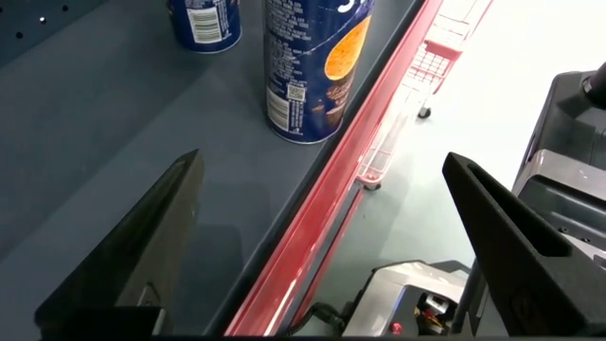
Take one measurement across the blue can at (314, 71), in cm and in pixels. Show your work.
Real size ≈ 6.0 cm
Edges: (266, 71), (353, 71)
Apparent size = 353 - 266 = 87 px
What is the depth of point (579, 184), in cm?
39.9
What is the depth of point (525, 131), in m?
1.551
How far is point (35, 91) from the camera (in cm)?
26.9
